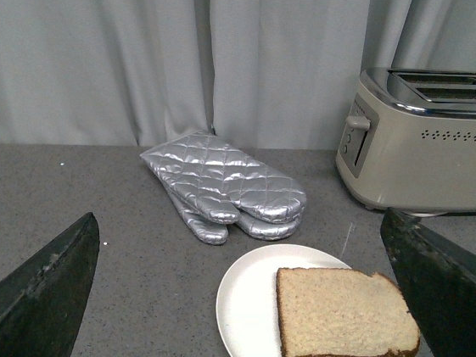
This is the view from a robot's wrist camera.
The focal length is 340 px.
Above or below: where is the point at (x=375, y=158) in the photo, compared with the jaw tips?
The point at (x=375, y=158) appears above the jaw tips in the photo.

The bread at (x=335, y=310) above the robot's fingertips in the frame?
No.

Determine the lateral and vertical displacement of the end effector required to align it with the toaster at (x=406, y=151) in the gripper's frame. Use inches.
To line the gripper up with the toaster at (x=406, y=151) in its own frame, it should move 10.5 inches to the right and 6.0 inches down.

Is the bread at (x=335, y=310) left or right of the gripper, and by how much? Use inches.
Roughly 5.3 inches to the right for the bread at (x=335, y=310).

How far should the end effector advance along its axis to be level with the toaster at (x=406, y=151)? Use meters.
Roughly 0.322 meters.

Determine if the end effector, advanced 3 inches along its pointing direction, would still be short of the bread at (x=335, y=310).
Yes

